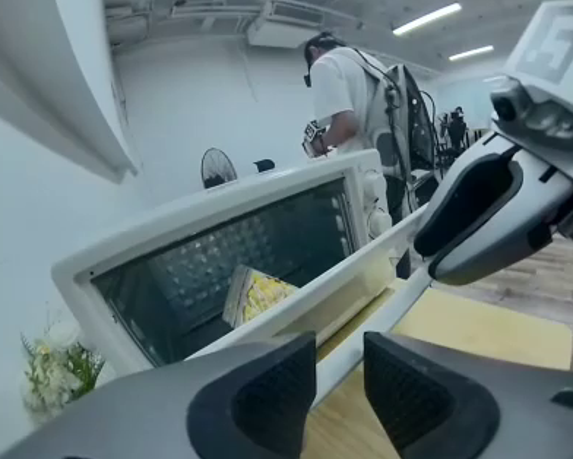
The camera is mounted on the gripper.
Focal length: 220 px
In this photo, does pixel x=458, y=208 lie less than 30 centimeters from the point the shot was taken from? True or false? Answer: True.
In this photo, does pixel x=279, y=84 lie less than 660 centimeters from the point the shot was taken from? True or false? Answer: True.
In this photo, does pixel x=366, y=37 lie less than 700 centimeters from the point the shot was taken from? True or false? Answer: True.
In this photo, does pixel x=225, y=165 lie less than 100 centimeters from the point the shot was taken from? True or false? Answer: False.
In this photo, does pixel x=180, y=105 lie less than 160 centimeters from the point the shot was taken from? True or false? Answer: False.
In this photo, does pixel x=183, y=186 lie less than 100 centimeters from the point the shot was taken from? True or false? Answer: False.
